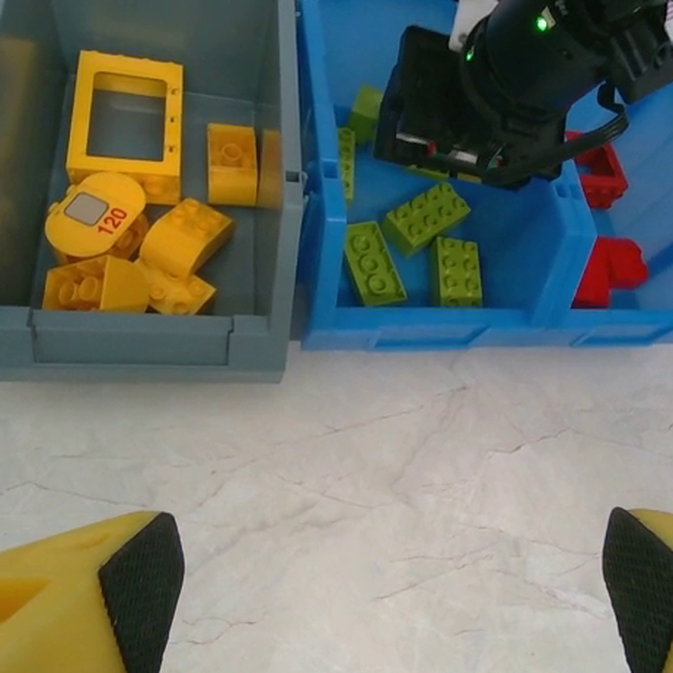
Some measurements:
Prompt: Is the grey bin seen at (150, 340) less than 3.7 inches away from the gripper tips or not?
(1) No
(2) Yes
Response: 1

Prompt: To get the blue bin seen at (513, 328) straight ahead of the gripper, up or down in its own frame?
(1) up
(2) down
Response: 2

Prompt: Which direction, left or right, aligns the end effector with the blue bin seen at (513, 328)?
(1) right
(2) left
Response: 1

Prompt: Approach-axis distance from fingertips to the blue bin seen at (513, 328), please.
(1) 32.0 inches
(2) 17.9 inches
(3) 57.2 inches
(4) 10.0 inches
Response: 4

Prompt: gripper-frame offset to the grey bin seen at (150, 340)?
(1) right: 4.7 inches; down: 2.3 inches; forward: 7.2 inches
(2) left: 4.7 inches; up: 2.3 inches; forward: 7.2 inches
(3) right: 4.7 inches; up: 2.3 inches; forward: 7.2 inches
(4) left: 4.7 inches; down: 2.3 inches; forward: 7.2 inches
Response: 4

